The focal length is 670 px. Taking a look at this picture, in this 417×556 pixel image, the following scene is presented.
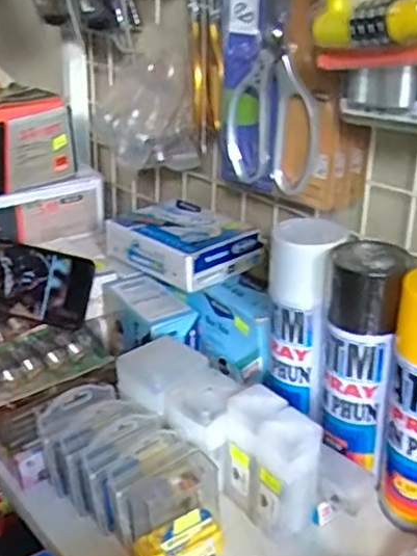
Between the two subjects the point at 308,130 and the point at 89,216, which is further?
the point at 89,216

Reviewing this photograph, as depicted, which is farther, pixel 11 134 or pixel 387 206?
pixel 11 134

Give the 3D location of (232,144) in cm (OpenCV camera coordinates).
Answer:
(2.1, -11.5, 57.4)

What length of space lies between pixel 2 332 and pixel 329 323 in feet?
1.173

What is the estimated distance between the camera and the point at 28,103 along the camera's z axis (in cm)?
75.4

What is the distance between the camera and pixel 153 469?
0.526 m

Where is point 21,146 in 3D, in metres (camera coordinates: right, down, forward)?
(-0.204, -0.145, 0.741)

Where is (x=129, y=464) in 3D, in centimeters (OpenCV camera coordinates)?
(-5.9, 14.0, 51.3)

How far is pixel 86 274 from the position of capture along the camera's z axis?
27.53 inches

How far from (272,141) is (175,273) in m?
0.178

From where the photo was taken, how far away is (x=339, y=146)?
0.539 metres

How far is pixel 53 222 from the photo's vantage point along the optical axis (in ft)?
2.652

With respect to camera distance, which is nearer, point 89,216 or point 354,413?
point 354,413

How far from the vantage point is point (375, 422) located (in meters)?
0.529

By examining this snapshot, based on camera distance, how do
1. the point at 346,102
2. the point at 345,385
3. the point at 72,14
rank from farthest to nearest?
the point at 72,14 > the point at 345,385 > the point at 346,102

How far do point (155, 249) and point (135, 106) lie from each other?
6.16 inches

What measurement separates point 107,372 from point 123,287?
113 mm

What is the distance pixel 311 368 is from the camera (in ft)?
1.859

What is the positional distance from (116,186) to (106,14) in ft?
0.802

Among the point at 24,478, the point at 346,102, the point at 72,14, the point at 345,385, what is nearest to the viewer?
the point at 346,102

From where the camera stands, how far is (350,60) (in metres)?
0.419

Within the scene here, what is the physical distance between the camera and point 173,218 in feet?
2.393

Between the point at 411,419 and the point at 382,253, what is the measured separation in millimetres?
125
